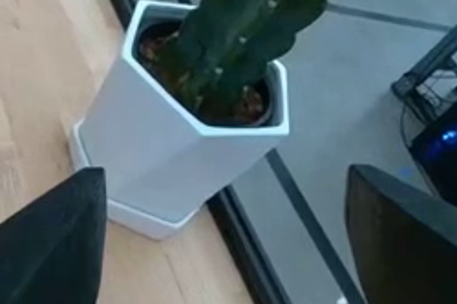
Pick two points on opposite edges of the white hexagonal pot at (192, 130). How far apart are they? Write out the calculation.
Physical size ≈ 12.0 cm
Opposite edges: (101, 87), (253, 165)
Size in pixels = √((253 − 101)² + (165 − 87)²) = 171 px
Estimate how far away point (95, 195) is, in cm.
9.4
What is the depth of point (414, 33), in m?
3.521
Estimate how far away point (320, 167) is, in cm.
219.0
